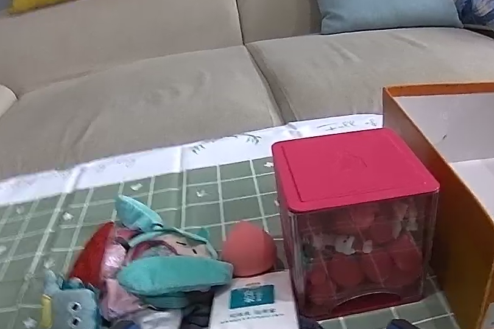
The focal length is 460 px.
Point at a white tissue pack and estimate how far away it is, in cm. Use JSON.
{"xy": [254, 315], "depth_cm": 36.0}
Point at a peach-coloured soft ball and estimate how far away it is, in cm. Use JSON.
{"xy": [251, 245], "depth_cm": 41.3}
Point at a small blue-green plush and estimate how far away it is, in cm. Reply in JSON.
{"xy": [71, 309], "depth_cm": 37.2}
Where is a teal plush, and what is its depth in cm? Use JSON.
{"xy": [172, 272], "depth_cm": 38.5}
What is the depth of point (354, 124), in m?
0.69
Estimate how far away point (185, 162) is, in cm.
65.3
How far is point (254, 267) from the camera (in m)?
0.41
